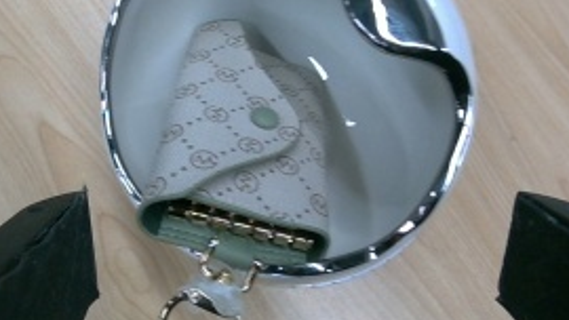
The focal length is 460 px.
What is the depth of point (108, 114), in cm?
16.7
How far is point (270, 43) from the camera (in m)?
0.213
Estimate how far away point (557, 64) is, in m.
0.276
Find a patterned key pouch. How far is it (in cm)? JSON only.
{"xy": [234, 190], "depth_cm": 14.7}
